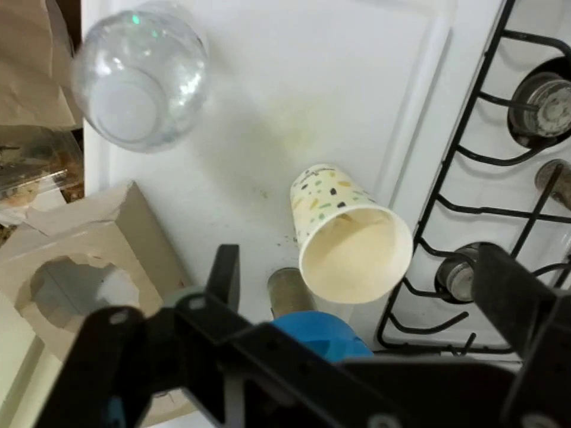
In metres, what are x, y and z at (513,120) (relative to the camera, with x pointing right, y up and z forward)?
(0.248, 0.102, 0.484)

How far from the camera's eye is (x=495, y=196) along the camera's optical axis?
523 mm

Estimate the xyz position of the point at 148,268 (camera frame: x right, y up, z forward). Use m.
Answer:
(-0.111, -0.045, 0.350)

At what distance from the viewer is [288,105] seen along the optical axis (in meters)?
0.38

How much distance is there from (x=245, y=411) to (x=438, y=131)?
41.6cm

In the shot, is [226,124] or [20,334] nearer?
[226,124]

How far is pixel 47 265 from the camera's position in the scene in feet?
1.09

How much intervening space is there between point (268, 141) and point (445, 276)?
32.4cm

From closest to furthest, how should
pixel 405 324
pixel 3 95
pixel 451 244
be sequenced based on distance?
pixel 3 95 → pixel 451 244 → pixel 405 324

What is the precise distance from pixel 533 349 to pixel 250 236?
349 mm

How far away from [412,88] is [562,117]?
0.685ft

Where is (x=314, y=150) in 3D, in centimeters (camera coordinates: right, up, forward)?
(2.6, 5.8, 39.9)

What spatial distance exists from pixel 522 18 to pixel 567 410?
0.45 metres

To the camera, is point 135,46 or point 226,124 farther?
point 226,124

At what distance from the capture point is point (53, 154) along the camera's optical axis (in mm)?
591

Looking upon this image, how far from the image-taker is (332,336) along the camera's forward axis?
1.098ft

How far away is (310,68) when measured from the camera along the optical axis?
0.36 m

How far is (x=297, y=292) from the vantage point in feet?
1.38

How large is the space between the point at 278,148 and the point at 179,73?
20.5 centimetres

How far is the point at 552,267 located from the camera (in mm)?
561

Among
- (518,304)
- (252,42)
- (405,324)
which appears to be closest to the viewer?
(518,304)

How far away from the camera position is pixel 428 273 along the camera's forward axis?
0.57m

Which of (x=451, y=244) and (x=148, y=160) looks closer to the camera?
(x=148, y=160)
